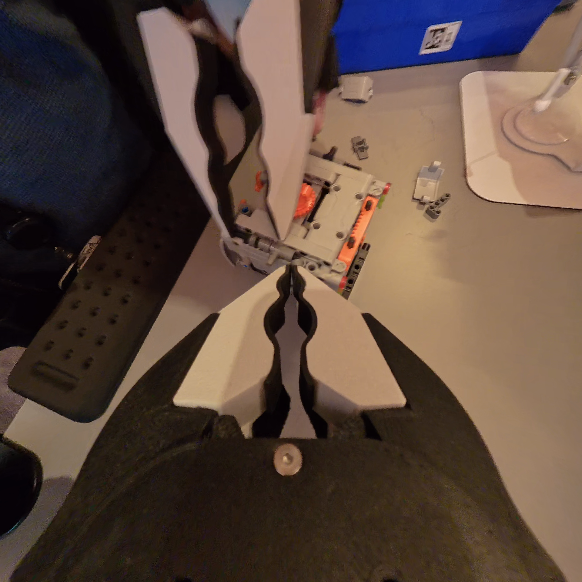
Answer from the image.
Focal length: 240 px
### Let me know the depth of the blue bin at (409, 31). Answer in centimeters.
32.0 centimeters

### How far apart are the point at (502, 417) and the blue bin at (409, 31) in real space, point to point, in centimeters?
46.0 centimeters

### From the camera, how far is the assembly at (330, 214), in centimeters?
15.6 centimeters

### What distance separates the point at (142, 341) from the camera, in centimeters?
24.4 centimeters

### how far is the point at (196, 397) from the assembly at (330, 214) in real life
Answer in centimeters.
13.0 centimeters

